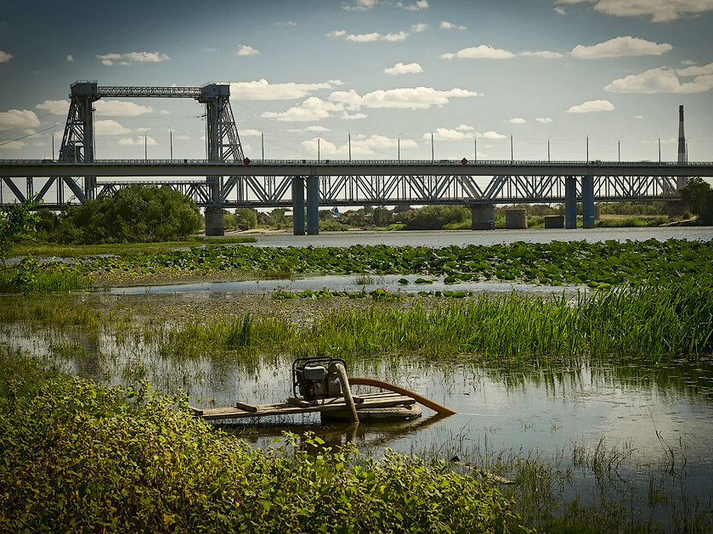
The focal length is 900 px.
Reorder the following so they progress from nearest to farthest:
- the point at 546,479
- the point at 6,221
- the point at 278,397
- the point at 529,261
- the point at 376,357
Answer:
the point at 546,479, the point at 6,221, the point at 278,397, the point at 376,357, the point at 529,261

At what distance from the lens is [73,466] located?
22.9ft

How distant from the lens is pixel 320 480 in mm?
6706

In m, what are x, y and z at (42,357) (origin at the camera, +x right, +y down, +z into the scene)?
(-5.84, 1.69, 16.90)

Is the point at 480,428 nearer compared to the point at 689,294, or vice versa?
the point at 480,428

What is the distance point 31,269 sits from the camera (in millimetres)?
12400

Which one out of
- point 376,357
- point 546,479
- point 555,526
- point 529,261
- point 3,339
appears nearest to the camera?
point 555,526

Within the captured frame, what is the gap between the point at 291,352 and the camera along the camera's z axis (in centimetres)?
1736

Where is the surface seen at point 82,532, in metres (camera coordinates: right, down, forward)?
(-1.77, 1.71, 5.84)

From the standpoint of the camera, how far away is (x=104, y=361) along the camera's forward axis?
16871 mm

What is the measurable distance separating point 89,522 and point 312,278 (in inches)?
1327

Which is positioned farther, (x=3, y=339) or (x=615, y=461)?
(x=3, y=339)

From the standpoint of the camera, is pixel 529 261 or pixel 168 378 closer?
pixel 168 378

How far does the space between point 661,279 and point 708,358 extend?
10.6 m

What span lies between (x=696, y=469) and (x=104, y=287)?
94.1 ft

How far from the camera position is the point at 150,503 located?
20.7 feet

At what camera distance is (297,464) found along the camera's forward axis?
31.0 feet

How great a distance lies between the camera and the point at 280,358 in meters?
16.9

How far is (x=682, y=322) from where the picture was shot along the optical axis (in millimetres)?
16899

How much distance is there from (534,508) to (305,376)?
13.0 feet

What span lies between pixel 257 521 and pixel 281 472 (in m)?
0.75

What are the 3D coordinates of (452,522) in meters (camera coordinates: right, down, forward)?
(0.69, 1.85, 6.54)

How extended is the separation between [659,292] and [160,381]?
403 inches
